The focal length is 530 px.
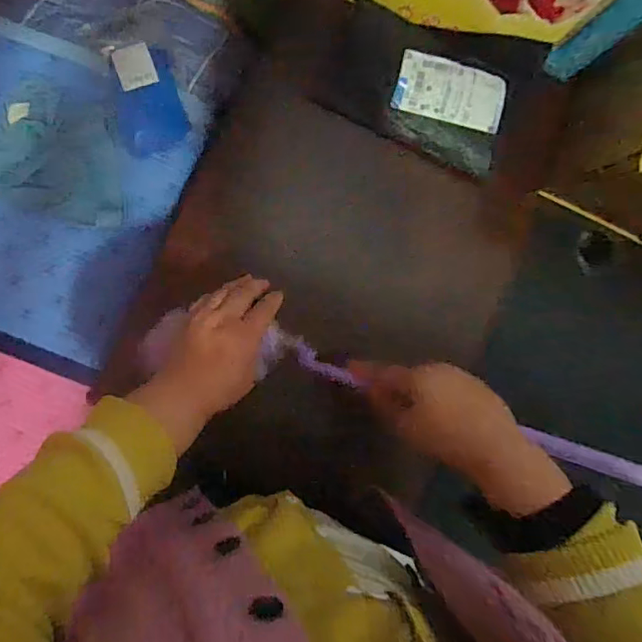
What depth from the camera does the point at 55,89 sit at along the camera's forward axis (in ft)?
2.377

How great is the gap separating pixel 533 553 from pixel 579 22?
21.52 inches

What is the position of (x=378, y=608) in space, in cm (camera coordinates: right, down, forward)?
(2.6, 15.3, 32.2)

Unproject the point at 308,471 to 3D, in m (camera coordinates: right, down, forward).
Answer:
(-0.026, 0.196, 0.752)

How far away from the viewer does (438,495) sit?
48.8cm

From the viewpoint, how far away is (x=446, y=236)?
737mm

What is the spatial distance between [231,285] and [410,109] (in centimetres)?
33.0

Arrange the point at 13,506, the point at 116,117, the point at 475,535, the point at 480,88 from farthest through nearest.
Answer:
the point at 116,117 → the point at 480,88 → the point at 475,535 → the point at 13,506

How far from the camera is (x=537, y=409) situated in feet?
3.258

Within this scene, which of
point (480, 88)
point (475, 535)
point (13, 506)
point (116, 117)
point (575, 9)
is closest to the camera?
point (13, 506)

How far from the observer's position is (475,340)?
73.8cm

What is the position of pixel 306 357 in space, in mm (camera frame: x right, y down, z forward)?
(-20, 34, 561)

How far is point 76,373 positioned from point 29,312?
0.118 meters

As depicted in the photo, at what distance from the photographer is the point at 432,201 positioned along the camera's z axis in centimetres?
73.1

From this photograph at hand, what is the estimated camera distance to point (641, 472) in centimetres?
50.1

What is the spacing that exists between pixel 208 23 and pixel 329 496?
2.313ft

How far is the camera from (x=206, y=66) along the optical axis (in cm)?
74.5

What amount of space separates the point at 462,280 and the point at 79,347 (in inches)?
21.79

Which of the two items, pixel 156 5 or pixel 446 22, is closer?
pixel 446 22

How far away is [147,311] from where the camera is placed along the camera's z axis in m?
0.620

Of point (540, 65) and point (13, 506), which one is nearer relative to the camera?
point (13, 506)

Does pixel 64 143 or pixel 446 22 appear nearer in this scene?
pixel 446 22

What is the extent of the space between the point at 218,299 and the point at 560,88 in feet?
1.687
